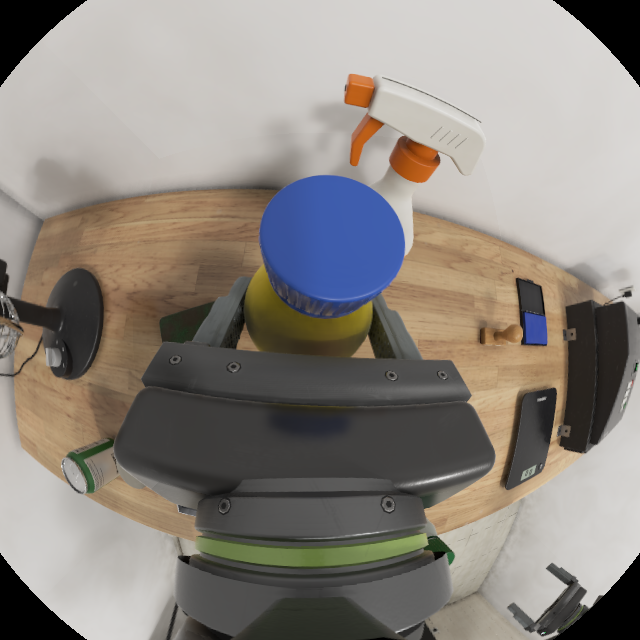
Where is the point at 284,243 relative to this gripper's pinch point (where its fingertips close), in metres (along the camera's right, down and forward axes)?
(0.000, 0.001, -0.112)

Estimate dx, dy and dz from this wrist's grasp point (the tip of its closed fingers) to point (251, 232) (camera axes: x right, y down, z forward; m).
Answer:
(-0.096, -0.115, 0.173)

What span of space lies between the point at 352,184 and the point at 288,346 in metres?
0.072

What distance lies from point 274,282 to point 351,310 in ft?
0.074

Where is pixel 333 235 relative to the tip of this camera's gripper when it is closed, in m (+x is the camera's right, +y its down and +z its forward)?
(0.011, -0.001, -0.111)

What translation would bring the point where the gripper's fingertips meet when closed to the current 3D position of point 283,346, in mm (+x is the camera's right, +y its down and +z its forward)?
(-8, 30, -56)

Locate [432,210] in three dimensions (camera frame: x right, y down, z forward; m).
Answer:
(0.205, -0.199, 0.369)

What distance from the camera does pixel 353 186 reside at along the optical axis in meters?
0.055

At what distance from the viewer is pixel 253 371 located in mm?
69

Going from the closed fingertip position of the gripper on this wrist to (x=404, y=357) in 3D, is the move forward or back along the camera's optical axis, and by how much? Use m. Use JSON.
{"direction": "back", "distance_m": 0.061}

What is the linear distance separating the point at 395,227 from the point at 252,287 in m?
0.081

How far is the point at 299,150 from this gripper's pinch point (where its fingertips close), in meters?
0.239

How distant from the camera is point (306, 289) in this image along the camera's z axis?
49mm

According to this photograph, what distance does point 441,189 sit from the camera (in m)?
0.309

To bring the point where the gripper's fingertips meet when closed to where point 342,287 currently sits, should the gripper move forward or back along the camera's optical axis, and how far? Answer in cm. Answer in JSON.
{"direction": "back", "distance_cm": 11.2}

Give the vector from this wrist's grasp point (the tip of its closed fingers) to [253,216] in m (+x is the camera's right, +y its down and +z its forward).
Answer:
(-0.096, -0.145, 0.178)

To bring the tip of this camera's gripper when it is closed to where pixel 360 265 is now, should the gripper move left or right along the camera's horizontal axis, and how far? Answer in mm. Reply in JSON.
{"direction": "right", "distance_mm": 17}

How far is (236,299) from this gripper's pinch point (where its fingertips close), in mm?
53

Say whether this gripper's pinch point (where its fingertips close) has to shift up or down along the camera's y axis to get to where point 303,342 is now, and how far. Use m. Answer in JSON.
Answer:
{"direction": "down", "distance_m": 0.027}

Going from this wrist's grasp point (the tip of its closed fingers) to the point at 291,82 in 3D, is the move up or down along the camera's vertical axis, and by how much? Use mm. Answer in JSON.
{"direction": "up", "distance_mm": 232}
